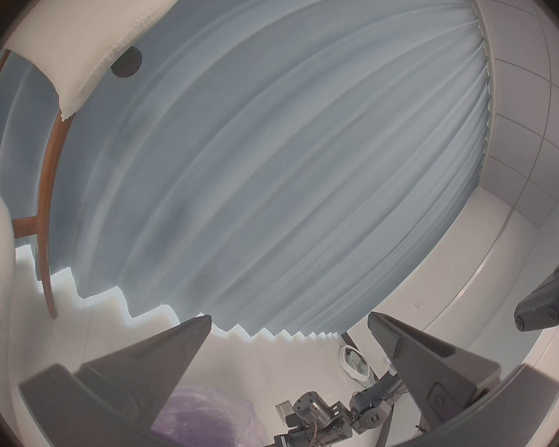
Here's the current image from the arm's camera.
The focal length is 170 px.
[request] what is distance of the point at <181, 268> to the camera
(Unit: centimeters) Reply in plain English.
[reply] The range from the camera to the point at <181, 268> is 51.4 cm.
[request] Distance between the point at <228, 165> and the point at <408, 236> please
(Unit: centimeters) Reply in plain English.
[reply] distance from the point at <228, 165> to the point at <408, 236> is roughly 111.2 cm
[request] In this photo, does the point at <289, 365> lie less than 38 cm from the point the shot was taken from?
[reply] No
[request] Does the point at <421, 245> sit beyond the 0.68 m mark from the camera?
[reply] Yes
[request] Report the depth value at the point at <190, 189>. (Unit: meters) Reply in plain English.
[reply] From where the picture was taken, the point at <190, 189> is about 0.384 m away.
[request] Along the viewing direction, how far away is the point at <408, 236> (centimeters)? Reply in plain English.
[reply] The point at <408, 236> lies at roughly 91.9 cm from the camera.
